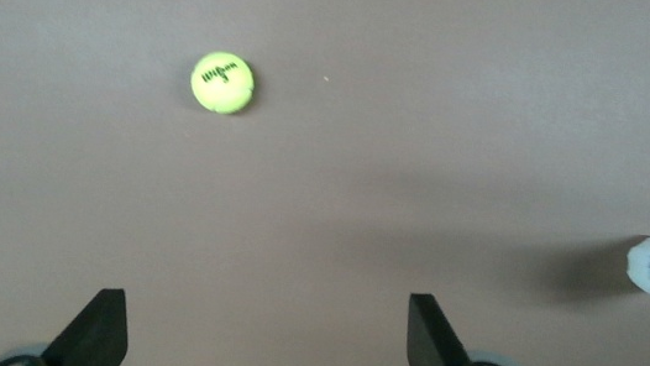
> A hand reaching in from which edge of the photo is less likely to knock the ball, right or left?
right
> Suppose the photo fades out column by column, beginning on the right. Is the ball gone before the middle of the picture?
no
